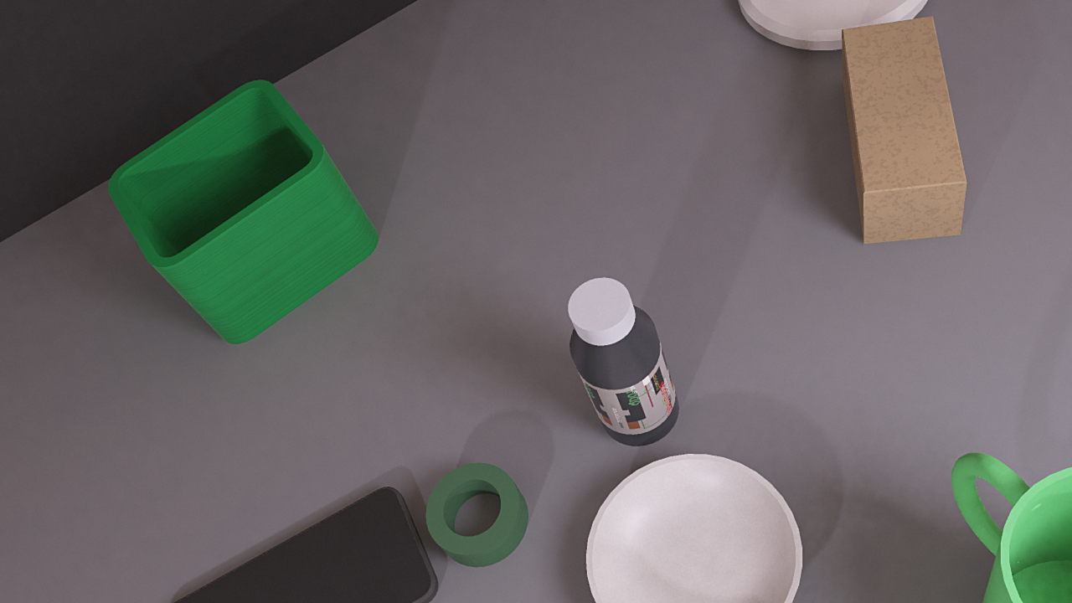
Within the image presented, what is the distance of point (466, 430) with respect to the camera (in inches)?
23.67

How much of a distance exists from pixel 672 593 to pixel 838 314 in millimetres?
182

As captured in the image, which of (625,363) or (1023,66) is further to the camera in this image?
(1023,66)

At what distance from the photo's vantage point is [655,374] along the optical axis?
521 millimetres

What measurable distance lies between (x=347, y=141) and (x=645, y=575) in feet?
1.305

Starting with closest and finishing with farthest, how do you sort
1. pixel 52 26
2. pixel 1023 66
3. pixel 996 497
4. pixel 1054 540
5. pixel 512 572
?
pixel 1054 540 → pixel 996 497 → pixel 512 572 → pixel 1023 66 → pixel 52 26

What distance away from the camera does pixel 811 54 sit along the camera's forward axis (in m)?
0.691

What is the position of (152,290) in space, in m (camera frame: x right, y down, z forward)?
(-0.268, -0.008, 0.729)

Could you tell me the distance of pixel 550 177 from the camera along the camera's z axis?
0.691 m

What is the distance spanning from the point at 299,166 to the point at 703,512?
38.8 cm

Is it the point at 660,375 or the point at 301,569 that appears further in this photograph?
the point at 301,569

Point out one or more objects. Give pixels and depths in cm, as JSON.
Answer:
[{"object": "mug", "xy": [1028, 528], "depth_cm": 43.1}]

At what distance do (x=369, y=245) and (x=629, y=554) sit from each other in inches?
10.99

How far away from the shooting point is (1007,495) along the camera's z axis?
41.7 cm

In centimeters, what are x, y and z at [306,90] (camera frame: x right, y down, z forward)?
(-17.8, -16.3, 80.5)

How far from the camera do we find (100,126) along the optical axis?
2.541ft

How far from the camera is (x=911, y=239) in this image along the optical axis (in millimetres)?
593

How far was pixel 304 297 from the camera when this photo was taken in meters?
0.684
